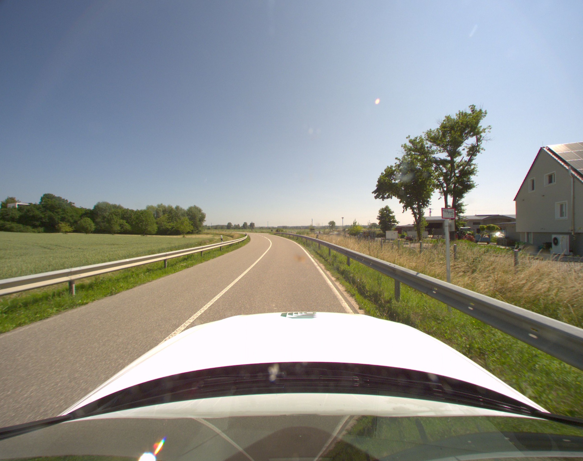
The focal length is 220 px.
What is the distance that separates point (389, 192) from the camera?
1650 inches

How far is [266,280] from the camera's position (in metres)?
6.83

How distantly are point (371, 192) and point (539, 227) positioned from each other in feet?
65.7

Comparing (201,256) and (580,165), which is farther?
(580,165)

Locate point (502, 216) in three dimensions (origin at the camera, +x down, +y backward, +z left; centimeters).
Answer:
(-398, -6872, -6505)

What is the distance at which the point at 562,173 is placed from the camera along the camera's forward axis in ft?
64.5

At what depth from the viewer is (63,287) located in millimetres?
6111

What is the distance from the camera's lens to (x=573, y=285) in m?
4.62

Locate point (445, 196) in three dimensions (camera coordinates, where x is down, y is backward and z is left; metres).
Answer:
(-4.59, -31.06, -21.34)

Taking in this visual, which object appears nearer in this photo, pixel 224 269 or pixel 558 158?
pixel 224 269

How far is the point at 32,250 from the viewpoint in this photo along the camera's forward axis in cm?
2336

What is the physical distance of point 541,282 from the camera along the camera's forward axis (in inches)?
166

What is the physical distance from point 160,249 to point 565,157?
39766 millimetres

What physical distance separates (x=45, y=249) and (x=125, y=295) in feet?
96.4

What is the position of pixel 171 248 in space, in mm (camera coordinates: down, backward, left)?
(2136, -24554, 14028)

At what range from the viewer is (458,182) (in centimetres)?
2821

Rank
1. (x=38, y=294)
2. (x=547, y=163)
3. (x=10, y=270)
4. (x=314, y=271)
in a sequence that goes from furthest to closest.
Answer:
(x=547, y=163)
(x=10, y=270)
(x=314, y=271)
(x=38, y=294)

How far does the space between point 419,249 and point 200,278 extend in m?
11.1

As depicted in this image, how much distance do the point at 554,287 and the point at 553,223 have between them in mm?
25997

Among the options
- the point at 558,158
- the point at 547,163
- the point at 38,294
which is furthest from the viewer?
the point at 547,163

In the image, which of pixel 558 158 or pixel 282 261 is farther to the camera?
pixel 558 158

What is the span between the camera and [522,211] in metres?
26.1

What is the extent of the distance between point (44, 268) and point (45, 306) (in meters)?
11.0
